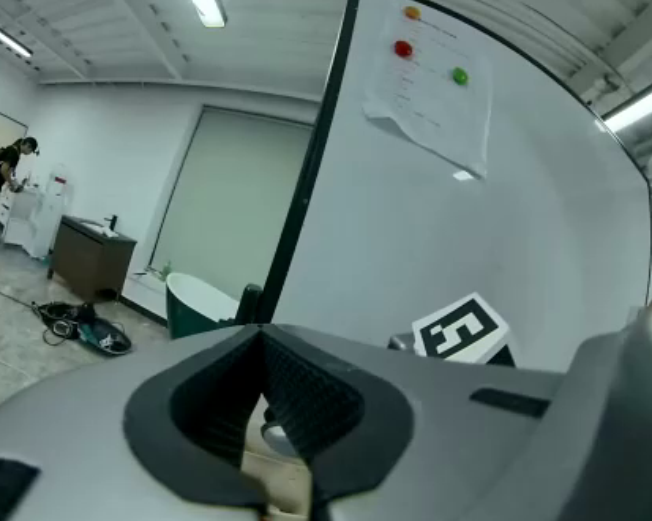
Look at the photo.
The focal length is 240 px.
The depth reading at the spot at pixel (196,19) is 4.0 ft.
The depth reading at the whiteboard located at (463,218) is 1.1 ft.
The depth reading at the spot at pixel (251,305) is 0.9 ft.
